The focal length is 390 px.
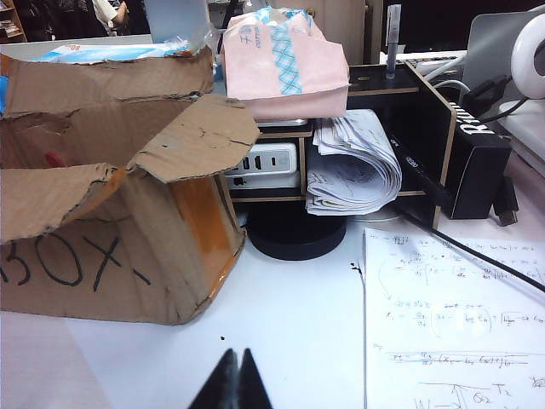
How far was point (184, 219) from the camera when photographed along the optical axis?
258 millimetres

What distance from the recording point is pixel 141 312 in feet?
0.96

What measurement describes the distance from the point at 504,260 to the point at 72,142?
393 mm

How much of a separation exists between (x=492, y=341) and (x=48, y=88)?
407 millimetres

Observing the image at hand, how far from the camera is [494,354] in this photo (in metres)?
0.26

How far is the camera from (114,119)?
323 millimetres

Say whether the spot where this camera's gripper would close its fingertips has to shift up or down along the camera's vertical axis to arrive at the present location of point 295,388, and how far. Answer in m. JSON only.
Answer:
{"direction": "down", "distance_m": 0.081}

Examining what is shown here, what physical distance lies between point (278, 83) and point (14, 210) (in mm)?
209

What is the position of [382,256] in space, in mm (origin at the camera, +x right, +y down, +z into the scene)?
(97, 48, 356)

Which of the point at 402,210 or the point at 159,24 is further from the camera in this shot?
the point at 159,24

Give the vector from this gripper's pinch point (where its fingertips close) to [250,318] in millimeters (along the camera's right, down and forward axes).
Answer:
(-12, 52, 205)

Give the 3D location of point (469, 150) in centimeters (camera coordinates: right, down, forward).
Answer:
(18.0, -4.9, 36.4)

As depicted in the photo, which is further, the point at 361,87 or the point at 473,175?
the point at 361,87

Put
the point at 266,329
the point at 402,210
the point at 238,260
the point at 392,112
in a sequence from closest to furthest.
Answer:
the point at 266,329 → the point at 238,260 → the point at 402,210 → the point at 392,112

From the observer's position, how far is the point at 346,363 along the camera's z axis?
0.26 m

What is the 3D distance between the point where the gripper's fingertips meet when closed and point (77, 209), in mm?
127

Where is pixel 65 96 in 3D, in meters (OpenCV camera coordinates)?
(-0.182, -0.092, 0.334)

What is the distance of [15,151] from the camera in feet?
1.15

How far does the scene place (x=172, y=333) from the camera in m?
0.29

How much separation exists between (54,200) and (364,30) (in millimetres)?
433

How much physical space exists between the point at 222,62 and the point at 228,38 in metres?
0.03

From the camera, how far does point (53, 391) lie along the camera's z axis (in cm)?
25.6

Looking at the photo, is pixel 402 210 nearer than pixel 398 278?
No

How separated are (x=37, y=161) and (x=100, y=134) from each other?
0.253 feet

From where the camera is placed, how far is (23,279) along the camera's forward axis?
11.54 inches

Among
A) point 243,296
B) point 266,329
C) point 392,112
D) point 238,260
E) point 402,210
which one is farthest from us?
point 392,112

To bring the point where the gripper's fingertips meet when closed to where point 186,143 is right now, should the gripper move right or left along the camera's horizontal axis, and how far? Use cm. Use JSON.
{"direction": "left", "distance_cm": 4.7}
